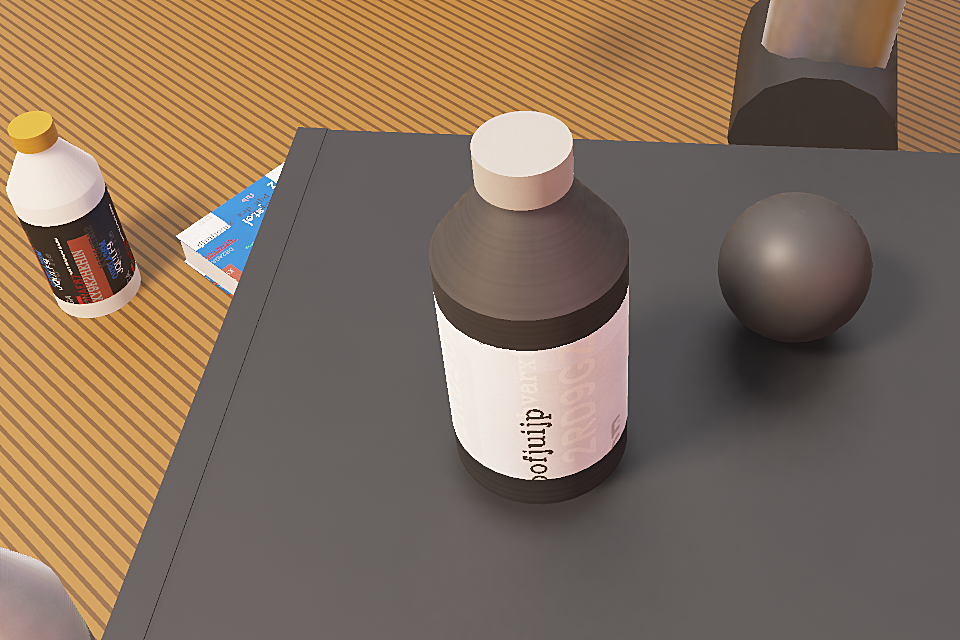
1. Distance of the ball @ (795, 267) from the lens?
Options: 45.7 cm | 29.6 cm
45.7 cm
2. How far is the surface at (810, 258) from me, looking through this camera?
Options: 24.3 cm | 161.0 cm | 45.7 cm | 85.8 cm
45.7 cm
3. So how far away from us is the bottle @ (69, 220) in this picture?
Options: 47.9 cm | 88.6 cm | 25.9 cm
88.6 cm
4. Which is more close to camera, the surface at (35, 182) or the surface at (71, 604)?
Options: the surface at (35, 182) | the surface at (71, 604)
the surface at (71, 604)
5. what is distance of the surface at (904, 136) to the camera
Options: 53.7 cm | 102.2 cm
102.2 cm
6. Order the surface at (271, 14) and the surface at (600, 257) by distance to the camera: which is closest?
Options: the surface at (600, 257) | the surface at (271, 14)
the surface at (600, 257)
